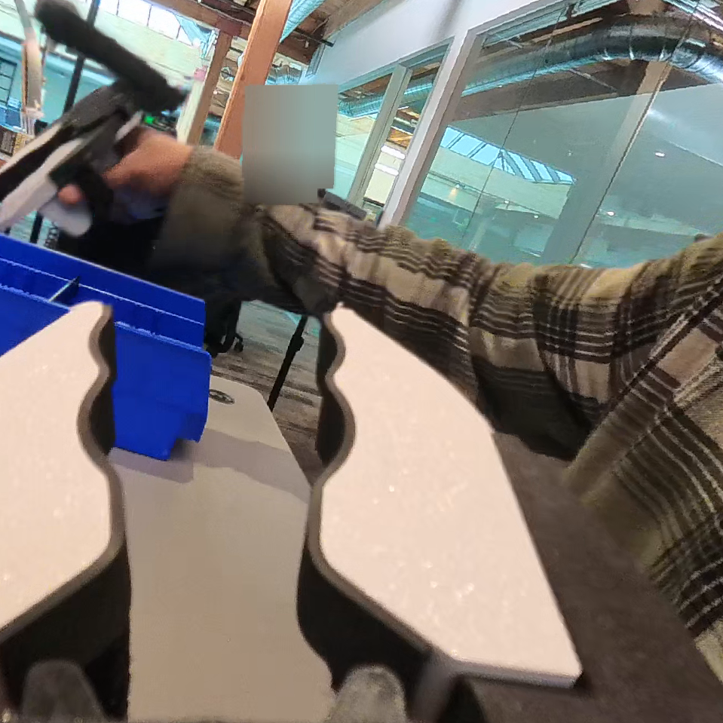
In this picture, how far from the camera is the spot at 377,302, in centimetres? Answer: It's 51.1 centimetres away.
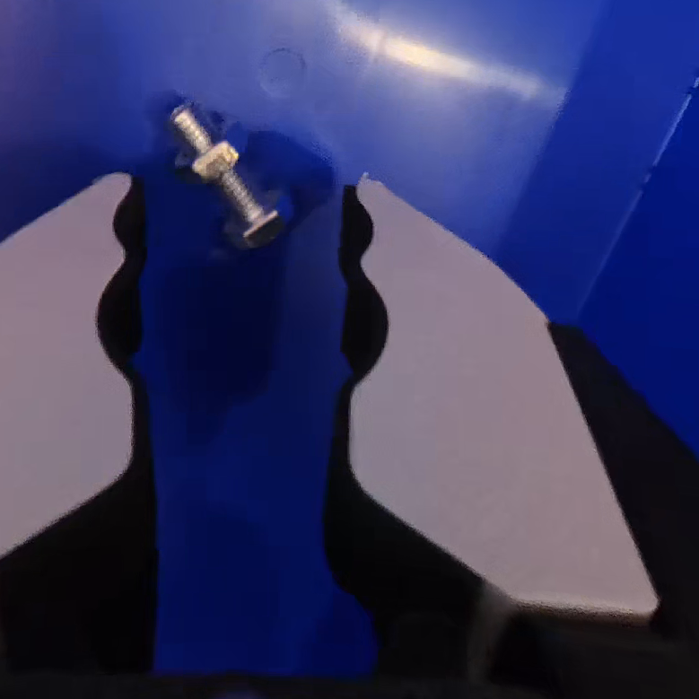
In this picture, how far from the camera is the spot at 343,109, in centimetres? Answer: It's 14.5 centimetres away.
